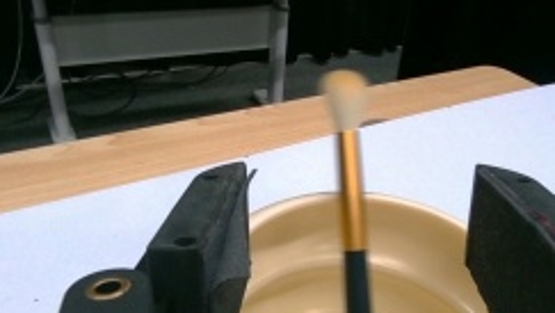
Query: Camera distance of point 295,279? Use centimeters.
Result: 16.2 cm
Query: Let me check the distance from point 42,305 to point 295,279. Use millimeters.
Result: 137 mm
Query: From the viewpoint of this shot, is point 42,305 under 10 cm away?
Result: no
